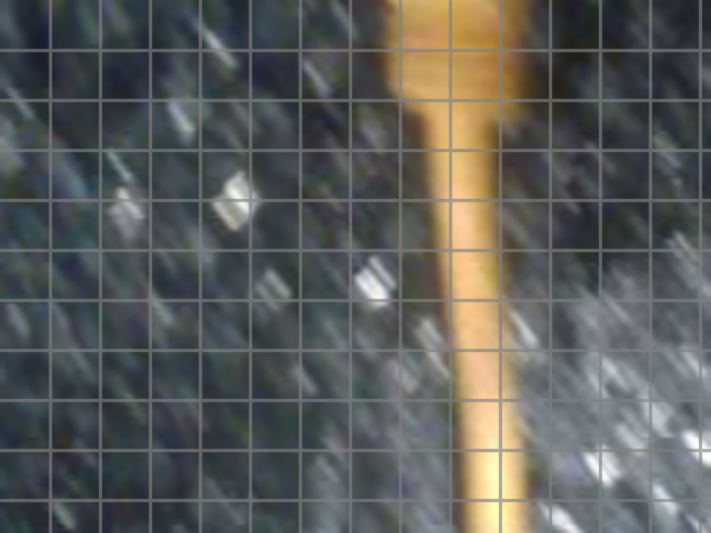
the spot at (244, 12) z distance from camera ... 185mm
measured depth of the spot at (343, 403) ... 204mm
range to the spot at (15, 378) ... 204mm
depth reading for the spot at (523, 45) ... 185mm
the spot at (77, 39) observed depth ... 187mm
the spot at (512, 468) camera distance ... 207mm
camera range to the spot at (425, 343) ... 201mm
